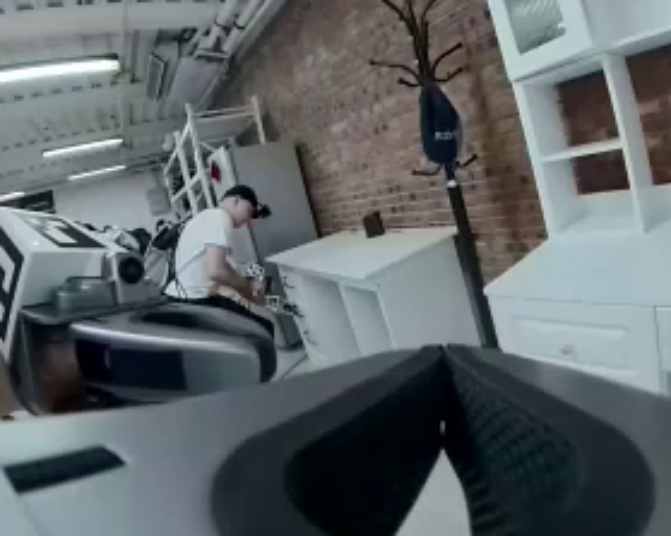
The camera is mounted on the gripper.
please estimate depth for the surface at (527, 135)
That's 2.9 ft.
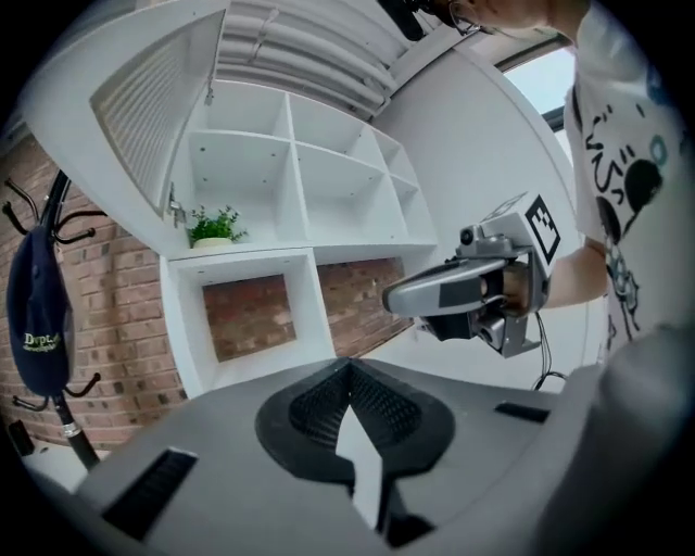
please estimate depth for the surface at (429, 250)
That's 2.7 ft.
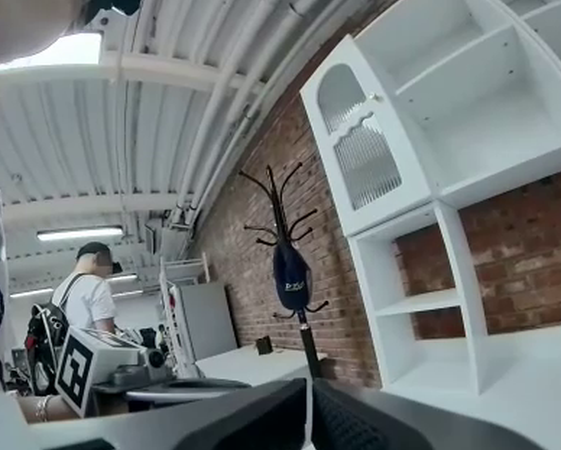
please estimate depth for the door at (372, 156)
That's 1.9 ft.
